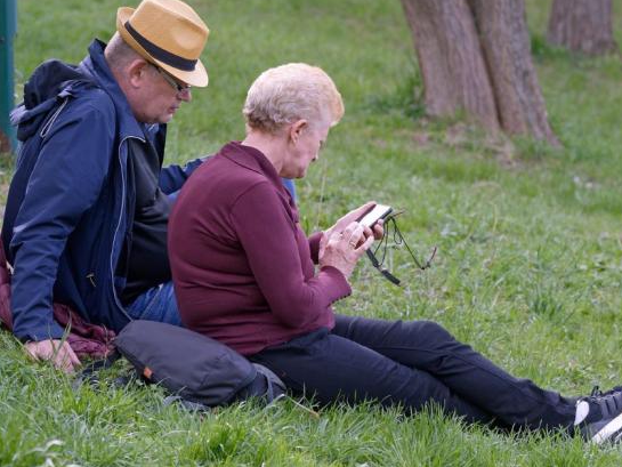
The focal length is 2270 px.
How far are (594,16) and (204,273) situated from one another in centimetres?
2746

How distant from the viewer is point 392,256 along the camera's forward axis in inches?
501

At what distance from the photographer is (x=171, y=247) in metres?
7.83

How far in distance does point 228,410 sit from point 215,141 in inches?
457

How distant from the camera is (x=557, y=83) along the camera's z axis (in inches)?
1192

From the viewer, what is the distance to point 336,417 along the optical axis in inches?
300

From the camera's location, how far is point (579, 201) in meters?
18.8

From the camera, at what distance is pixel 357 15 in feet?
111

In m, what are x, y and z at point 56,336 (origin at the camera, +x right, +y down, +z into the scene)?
(-0.88, 0.35, 7.83)

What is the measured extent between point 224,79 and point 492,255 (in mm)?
10376

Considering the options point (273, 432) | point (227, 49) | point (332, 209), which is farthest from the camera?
point (227, 49)

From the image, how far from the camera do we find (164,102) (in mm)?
8444

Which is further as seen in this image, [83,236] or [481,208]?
[481,208]

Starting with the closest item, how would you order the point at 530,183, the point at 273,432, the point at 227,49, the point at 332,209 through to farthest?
the point at 273,432, the point at 332,209, the point at 530,183, the point at 227,49

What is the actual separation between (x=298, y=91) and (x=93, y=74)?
1050mm

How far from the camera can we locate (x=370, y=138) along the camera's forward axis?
21.1 m

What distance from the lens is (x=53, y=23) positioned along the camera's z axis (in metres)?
26.1

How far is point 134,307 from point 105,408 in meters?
1.67

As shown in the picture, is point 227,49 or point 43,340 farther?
point 227,49

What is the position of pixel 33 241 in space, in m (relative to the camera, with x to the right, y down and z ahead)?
(-0.95, 0.03, 7.74)

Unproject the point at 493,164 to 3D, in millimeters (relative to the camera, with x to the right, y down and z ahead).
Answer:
(1613, -605, 20033)

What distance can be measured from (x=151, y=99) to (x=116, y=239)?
585mm
